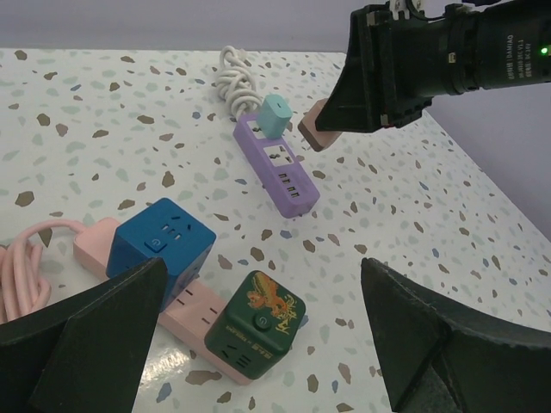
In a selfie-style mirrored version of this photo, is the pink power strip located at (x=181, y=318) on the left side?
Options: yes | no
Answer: no
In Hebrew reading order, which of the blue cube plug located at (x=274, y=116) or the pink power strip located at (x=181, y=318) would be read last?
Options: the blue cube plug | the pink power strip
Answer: the pink power strip
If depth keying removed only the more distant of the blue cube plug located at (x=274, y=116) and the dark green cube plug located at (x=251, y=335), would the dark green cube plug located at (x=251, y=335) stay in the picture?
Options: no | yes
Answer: yes
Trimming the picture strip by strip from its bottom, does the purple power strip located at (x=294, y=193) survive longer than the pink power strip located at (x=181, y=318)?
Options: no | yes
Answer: yes
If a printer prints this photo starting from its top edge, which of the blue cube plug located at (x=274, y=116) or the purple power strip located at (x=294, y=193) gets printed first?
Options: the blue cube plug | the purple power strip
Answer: the blue cube plug
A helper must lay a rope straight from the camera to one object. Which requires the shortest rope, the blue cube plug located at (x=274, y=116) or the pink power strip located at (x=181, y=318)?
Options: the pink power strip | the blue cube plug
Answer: the pink power strip
